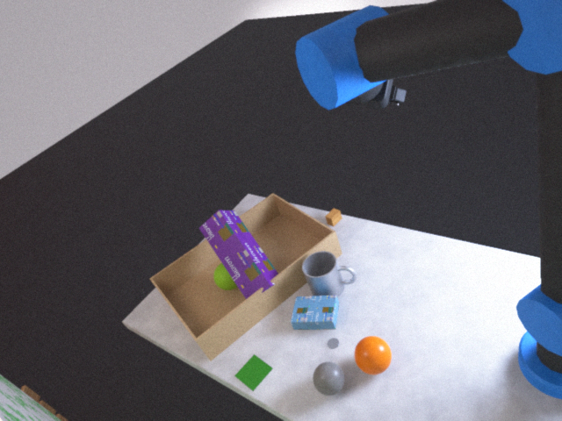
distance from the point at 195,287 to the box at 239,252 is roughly 21.9 centimeters
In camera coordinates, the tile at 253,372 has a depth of 86.6 centimeters.
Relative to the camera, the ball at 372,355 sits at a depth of 74.7 centimeters.
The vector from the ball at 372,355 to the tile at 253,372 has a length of 25.3 centimeters.
